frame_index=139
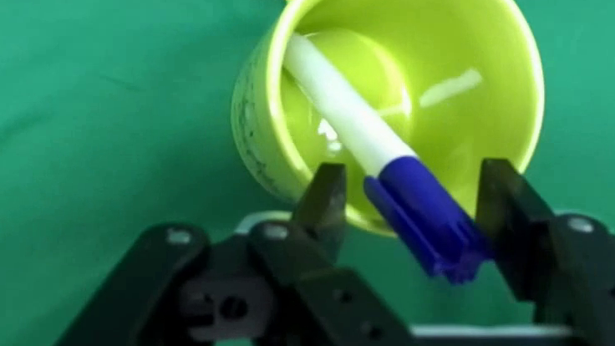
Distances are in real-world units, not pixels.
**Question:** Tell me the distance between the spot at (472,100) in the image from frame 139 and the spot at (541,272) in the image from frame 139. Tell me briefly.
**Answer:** Just about 6.8 cm.

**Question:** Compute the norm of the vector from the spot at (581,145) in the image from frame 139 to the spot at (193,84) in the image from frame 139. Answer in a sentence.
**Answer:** The distance is about 18.4 cm.

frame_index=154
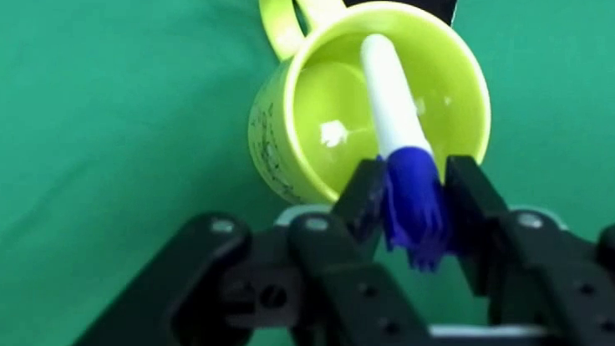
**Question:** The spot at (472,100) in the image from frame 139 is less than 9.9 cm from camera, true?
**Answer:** no

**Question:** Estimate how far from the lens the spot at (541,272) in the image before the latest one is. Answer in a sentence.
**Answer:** It's 13.2 cm away.

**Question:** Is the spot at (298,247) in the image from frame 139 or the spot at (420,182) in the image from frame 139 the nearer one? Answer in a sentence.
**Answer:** That's the spot at (298,247) in the image from frame 139.

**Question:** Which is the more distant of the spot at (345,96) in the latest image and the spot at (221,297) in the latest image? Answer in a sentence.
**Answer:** The farther one is the spot at (345,96) in the latest image.

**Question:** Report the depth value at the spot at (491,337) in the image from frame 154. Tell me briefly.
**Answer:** Approximately 9.8 cm.

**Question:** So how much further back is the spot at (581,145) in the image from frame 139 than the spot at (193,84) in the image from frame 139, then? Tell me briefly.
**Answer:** Looks like 4.2 cm.

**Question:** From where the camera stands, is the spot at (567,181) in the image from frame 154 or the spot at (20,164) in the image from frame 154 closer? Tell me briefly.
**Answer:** the spot at (20,164) in the image from frame 154

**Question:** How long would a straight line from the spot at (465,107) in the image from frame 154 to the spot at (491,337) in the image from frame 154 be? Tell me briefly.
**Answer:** About 13.5 cm apart.

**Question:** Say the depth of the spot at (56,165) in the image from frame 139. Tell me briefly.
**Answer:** Estimated at 24.1 cm.

